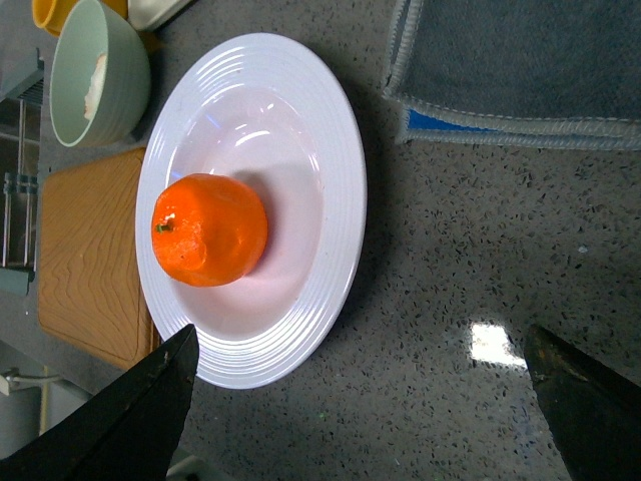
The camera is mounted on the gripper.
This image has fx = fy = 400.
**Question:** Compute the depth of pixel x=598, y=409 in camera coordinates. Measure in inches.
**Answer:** The camera is 3.1 inches from pixel x=598, y=409.

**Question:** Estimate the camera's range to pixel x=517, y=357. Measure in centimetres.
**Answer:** Depth: 17.5 centimetres.

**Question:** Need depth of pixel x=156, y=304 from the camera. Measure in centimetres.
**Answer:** Its depth is about 30.0 centimetres.

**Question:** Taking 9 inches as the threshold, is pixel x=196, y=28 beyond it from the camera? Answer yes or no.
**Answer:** Yes

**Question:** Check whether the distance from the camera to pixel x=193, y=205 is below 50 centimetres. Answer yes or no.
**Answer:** Yes

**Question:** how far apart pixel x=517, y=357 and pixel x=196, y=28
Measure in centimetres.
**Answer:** Straight line: 35.4 centimetres.

